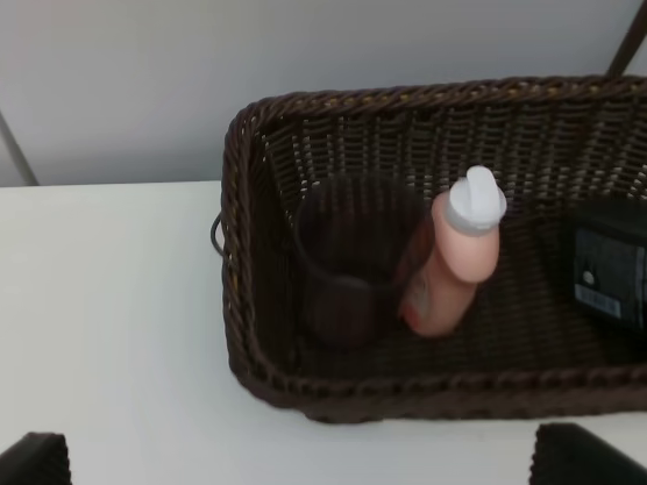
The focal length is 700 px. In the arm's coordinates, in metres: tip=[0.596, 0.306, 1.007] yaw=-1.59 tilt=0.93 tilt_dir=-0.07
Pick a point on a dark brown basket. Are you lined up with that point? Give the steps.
Dark brown basket: pixel (562, 141)
Where the gripper would land if lowered vertically: below the picture
Gap right in the picture ~ 0.180 m
Gap up in the picture ~ 0.247 m
Picture right, in the arm's axes = (cos(yaw), sin(yaw)) = (cos(-1.59), sin(-1.59)) = (-0.019, -1.000)
Picture up, in the arm's axes = (-sin(yaw), cos(yaw)) = (1.000, -0.019)
Move = gap right * picture right + gap up * picture up = 0.180 * (-0.019, -1.000) + 0.247 * (1.000, -0.019) = (0.244, -0.185) m
Goal = tip + move = (0.596, 0.306) + (0.244, -0.185) = (0.840, 0.121) m
Distance to move = sqrt(0.244**2 + (-0.185)**2) = 0.306 m
Lined up (within 0.02 m)? 0.306 >= 0.02, so no
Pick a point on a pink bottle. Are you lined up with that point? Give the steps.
Pink bottle: pixel (467, 213)
Where the gripper would land if lowered vertically: below the picture
Gap right in the picture ~ 0.097 m
Gap up in the picture ~ 0.160 m
Picture right, in the arm's axes = (cos(yaw), sin(yaw)) = (cos(-1.59), sin(-1.59)) = (-0.019, -1.000)
Picture up, in the arm's axes = (-sin(yaw), cos(yaw)) = (1.000, -0.019)
Move = gap right * picture right + gap up * picture up = 0.097 * (-0.019, -1.000) + 0.160 * (1.000, -0.019) = (0.158, -0.100) m
Goal = tip + move = (0.596, 0.306) + (0.158, -0.100) = (0.754, 0.206) m
Distance to move = sqrt(0.158**2 + (-0.100)**2) = 0.187 m
Lined up (within 0.02 m)? 0.187 >= 0.02, so no
